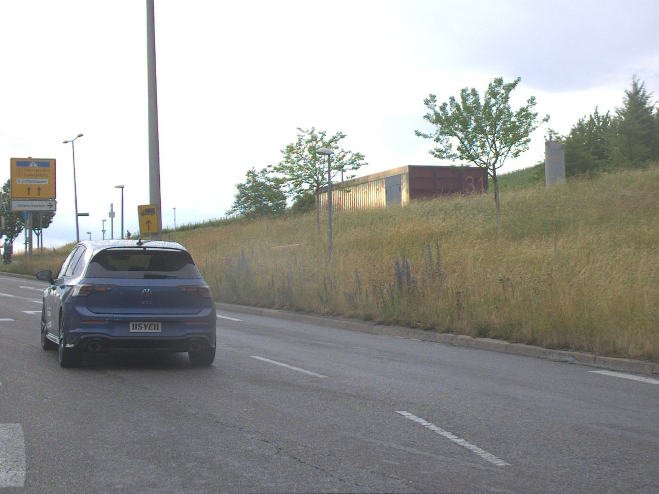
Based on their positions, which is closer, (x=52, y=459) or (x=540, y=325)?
(x=52, y=459)

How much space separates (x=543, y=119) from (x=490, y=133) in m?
1.94

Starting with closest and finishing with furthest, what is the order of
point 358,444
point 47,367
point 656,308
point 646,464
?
point 646,464 → point 358,444 → point 47,367 → point 656,308

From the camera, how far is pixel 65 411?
39.6 ft

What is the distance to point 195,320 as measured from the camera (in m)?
15.0

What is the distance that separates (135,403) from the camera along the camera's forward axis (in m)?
12.4

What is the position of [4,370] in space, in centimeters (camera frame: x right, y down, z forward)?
(-365, 138, 1592)

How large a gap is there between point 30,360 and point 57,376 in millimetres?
2085

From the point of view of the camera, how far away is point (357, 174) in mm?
55514

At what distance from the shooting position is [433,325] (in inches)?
885

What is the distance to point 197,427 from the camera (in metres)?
10.9

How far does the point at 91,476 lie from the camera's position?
8.89 m

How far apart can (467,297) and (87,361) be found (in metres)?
9.01

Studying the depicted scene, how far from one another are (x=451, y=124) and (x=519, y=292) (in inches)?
879

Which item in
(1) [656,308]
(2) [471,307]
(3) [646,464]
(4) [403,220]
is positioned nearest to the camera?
(3) [646,464]

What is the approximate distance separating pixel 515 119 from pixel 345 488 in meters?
34.6

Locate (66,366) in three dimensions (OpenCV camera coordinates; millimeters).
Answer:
(-2975, 1346, 16041)

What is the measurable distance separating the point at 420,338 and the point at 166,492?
13811 millimetres

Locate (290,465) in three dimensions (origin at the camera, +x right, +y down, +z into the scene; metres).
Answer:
(-0.25, 1.42, 9.21)

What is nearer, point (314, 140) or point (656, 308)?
point (656, 308)

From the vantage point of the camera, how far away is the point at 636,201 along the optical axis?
152ft

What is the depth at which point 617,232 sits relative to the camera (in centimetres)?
3797

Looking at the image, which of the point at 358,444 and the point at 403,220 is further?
the point at 403,220
